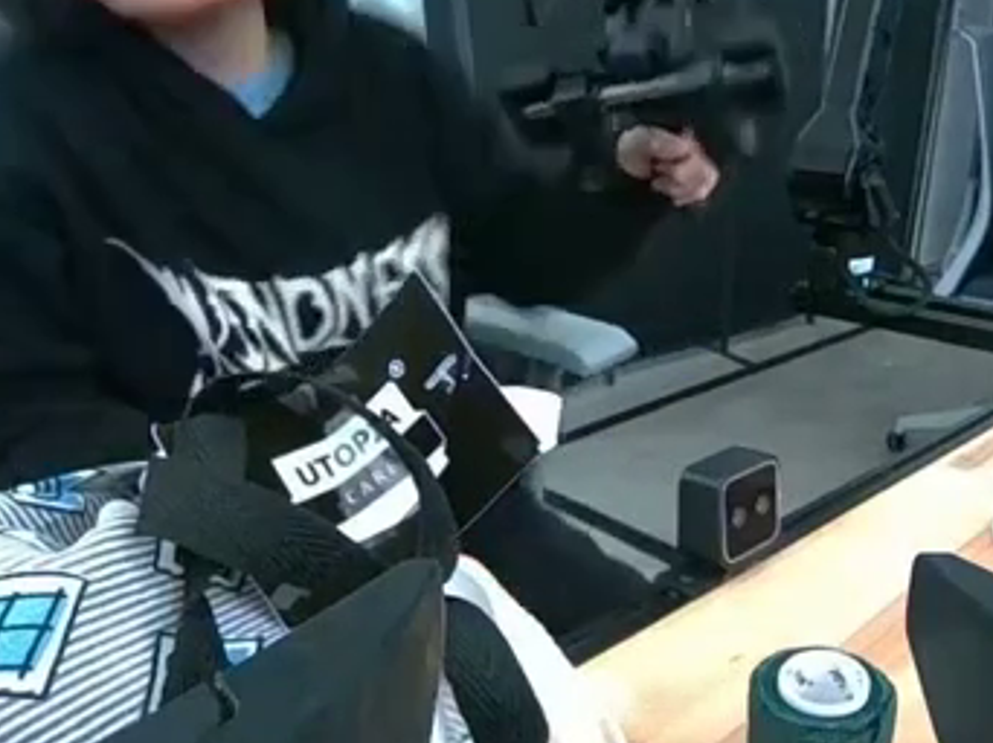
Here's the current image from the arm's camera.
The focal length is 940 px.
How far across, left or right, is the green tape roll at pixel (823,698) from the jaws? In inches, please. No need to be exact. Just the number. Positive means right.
2
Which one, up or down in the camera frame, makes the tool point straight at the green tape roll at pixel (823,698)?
down
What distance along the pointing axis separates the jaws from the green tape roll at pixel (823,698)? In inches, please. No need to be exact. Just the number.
6
